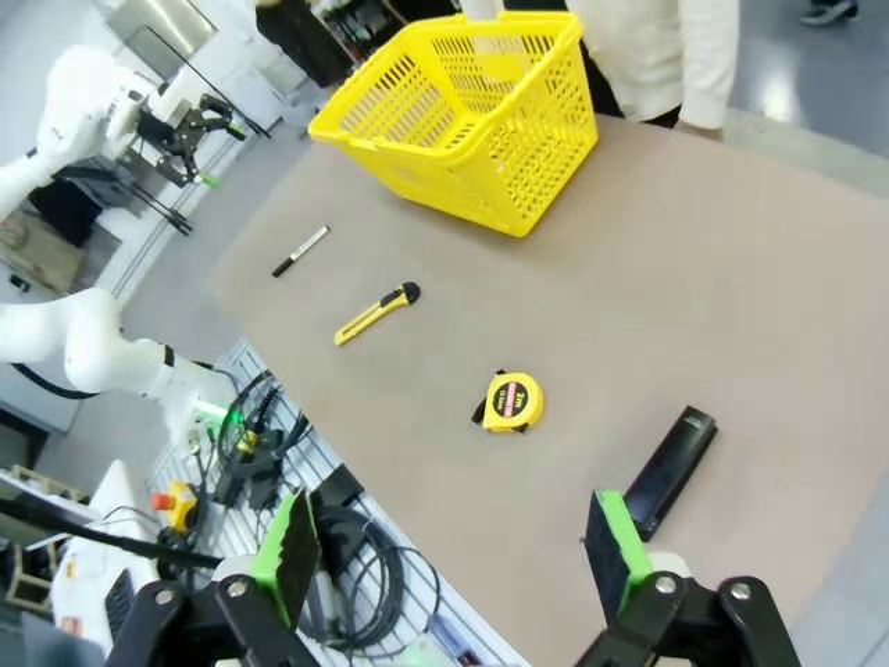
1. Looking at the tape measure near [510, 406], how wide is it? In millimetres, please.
Approximately 61 millimetres.
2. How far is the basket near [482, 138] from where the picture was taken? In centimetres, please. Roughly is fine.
Somewhere near 46 centimetres.
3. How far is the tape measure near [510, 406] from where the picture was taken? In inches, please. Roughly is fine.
20 inches, roughly.
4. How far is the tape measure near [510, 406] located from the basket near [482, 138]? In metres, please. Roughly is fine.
They're about 0.26 metres apart.
